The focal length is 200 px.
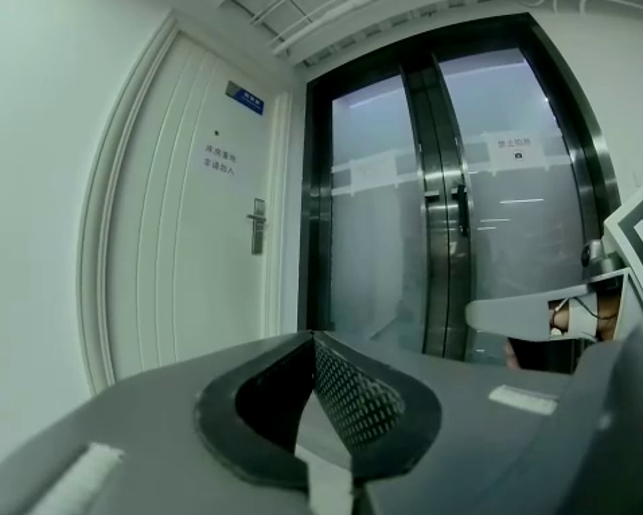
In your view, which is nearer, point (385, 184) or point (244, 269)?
point (244, 269)

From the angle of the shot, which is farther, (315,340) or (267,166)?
(267,166)

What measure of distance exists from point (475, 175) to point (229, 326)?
1517mm

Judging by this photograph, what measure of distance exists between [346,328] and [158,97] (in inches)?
65.45

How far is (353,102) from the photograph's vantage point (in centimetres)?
132.0

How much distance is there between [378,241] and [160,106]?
1.36 m

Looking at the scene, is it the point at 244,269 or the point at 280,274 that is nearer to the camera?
the point at 244,269

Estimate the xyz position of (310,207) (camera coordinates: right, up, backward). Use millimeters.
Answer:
(-81, 355, -1412)

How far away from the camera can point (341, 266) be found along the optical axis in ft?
4.50

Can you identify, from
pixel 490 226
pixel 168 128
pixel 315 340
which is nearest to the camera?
pixel 315 340

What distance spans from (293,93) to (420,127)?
1.02 metres

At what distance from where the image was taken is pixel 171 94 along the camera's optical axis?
2.051 feet

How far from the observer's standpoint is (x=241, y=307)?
3.416 feet

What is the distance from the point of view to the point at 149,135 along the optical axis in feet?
1.95

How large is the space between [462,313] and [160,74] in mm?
1889

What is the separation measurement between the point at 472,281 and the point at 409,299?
1.146 ft

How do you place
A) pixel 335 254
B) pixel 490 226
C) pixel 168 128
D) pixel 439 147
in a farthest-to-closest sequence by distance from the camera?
pixel 335 254, pixel 439 147, pixel 490 226, pixel 168 128

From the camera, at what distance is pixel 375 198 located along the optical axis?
48.47 inches

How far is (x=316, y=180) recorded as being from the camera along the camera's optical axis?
1439mm

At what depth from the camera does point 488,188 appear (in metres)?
0.85

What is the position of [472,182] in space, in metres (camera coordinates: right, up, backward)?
(0.807, 0.379, -0.893)

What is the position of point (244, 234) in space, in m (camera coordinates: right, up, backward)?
(-0.420, 0.120, -1.050)

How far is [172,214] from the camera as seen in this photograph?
728 millimetres
